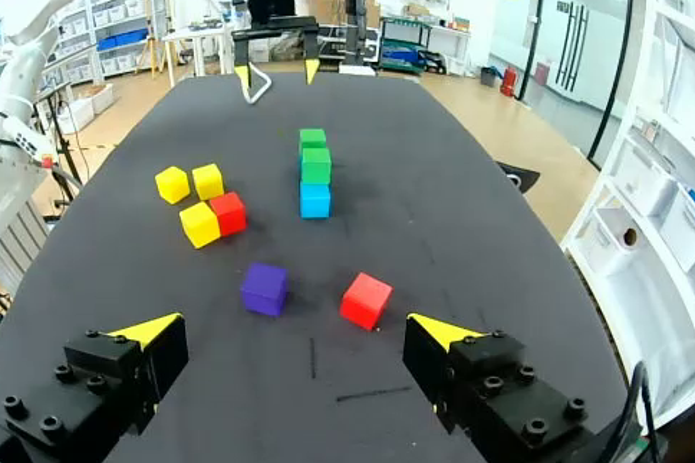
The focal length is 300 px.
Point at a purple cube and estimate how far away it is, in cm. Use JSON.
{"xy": [263, 291], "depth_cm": 22.7}
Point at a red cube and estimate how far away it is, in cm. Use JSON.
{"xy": [365, 301], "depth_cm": 22.0}
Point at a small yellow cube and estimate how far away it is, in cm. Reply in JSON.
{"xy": [174, 190], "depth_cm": 34.2}
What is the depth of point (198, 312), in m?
0.24
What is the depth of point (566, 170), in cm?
201.4
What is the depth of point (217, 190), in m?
0.35
